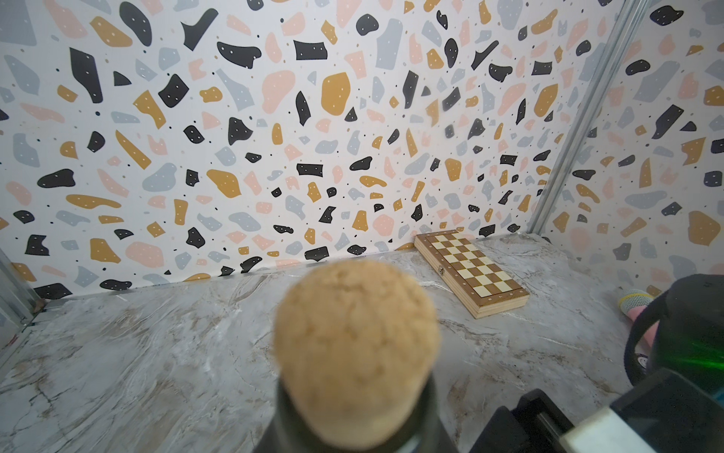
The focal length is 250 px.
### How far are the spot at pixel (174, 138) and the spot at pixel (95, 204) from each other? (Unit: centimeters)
~17 cm

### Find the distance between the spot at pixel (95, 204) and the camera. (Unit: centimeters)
Roughly 42 cm from the viewpoint.

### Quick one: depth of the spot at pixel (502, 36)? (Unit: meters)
I'd estimate 0.49 m.

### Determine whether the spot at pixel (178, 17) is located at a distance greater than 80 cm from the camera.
No

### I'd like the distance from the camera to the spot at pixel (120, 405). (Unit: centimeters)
Looks like 33 cm.

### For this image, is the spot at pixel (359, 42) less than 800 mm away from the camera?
Yes

